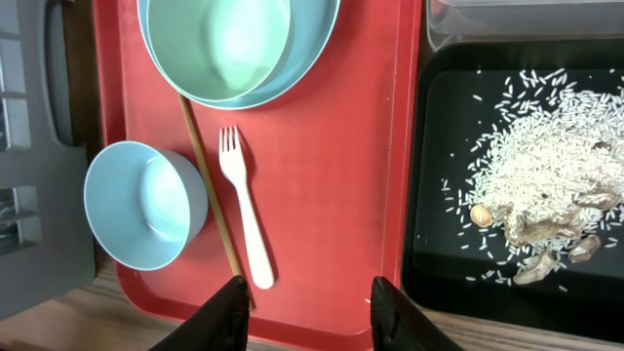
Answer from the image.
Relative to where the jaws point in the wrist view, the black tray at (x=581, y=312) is 11.6 cm down.
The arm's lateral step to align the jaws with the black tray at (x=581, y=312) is 20.0 cm to the right.
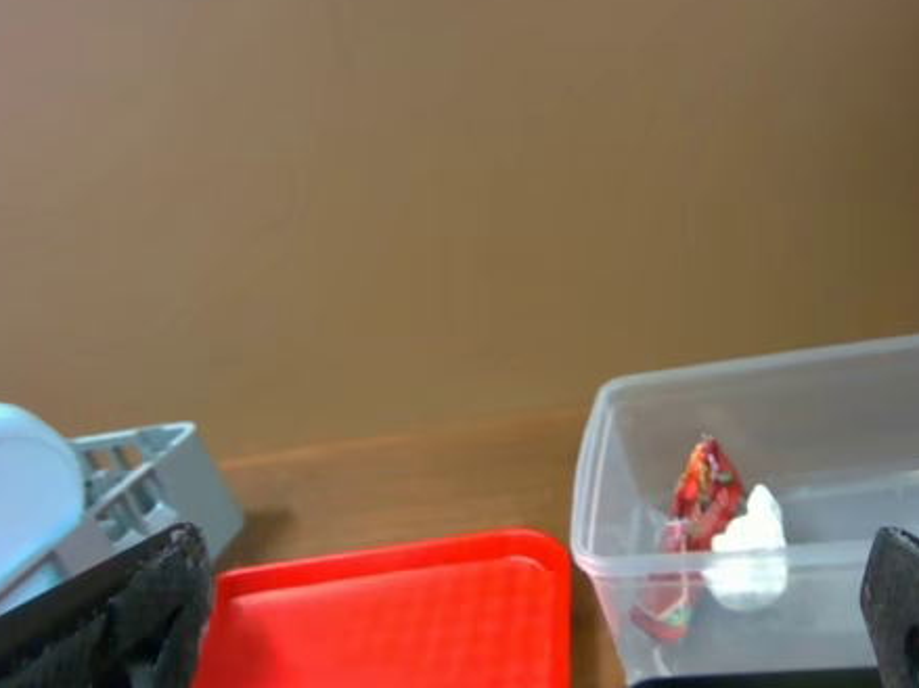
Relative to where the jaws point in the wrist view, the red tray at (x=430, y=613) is 28.7 cm down.
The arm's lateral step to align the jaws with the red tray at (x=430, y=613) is 7.1 cm to the left.
